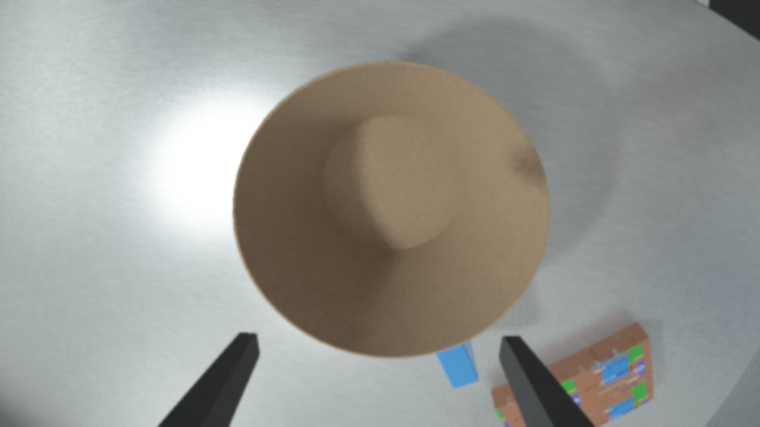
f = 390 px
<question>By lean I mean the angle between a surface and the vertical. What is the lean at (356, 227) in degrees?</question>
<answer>90</answer>
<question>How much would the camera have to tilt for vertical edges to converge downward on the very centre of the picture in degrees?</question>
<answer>21</answer>
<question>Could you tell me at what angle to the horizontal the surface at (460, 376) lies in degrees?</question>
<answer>0</answer>
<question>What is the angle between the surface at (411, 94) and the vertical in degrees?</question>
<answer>22</answer>
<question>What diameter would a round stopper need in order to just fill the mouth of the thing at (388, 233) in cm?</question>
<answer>17.1</answer>
